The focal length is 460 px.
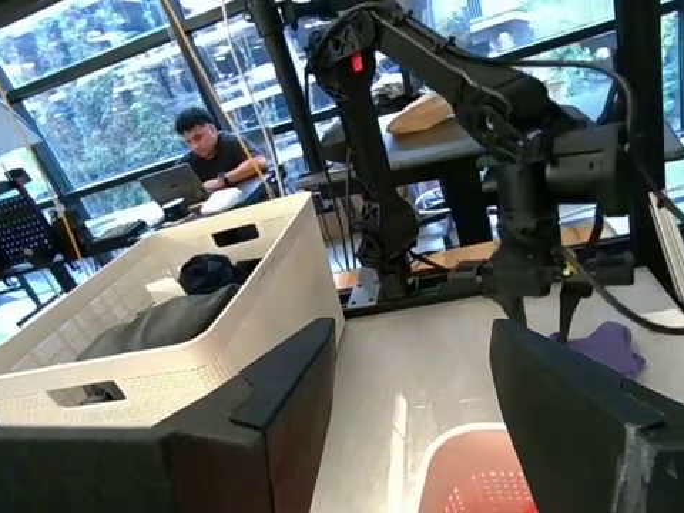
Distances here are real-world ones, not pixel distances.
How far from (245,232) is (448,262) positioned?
356 millimetres

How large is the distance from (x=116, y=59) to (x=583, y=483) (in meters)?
4.009

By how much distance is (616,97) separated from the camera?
0.532m

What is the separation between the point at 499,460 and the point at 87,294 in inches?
22.83

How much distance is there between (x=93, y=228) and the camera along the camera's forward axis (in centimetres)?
242.3

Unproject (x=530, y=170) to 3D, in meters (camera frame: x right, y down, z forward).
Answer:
(0.175, -0.080, 0.420)

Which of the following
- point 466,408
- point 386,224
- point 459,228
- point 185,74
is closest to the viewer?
point 466,408

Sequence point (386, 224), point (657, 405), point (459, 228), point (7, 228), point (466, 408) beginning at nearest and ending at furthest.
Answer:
point (657, 405) → point (466, 408) → point (386, 224) → point (459, 228) → point (7, 228)

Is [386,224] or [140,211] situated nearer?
[386,224]

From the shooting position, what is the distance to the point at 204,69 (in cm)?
321.3

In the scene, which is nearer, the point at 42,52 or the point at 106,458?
the point at 106,458

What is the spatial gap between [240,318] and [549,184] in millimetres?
311

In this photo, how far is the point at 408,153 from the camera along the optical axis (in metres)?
0.970

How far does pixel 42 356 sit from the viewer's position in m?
0.538

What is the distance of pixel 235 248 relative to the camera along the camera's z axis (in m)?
0.745

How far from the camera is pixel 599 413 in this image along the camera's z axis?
0.200 feet

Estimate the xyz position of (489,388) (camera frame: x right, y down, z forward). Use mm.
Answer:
(173, 155, 532)

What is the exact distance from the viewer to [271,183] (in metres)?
2.442

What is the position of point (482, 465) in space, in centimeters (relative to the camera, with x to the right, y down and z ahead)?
(6.4, 9.5, 20.6)

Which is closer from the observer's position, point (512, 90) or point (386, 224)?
point (512, 90)

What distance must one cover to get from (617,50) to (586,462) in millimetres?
578

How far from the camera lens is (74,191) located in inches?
148.62

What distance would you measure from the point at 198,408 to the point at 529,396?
5.7 cm
